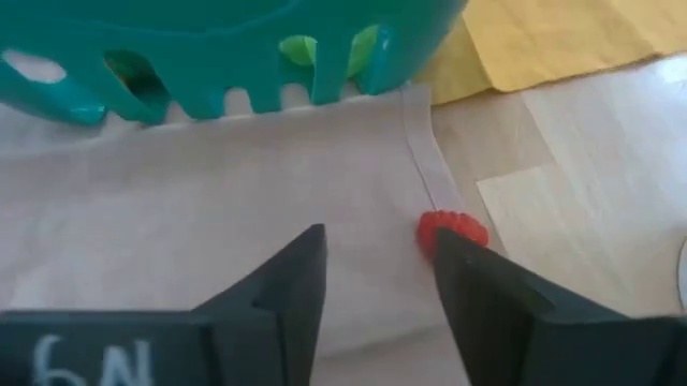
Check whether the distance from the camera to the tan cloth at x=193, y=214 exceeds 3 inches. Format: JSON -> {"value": true}
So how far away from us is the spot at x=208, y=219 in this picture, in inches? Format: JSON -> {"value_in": 5.7}
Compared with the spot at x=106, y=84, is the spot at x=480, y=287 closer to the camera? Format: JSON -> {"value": true}
